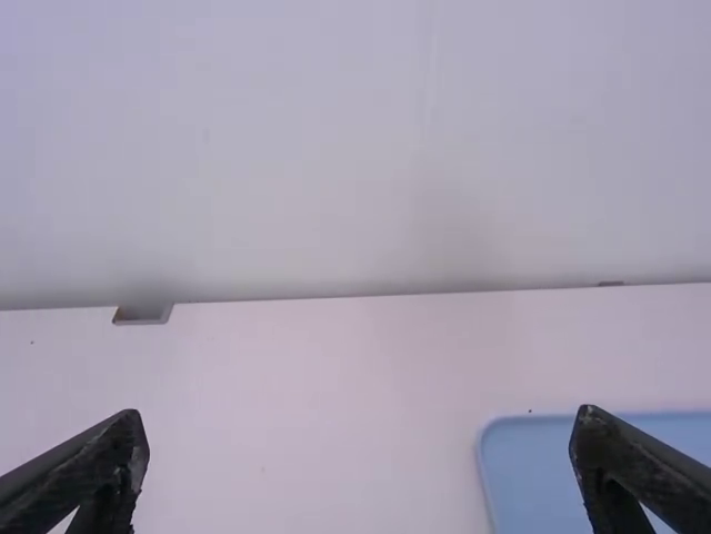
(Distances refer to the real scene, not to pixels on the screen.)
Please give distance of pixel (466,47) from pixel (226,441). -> approximately 41.6 cm
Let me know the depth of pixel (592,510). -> approximately 8.6 cm
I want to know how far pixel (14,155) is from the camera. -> approximately 43.4 cm
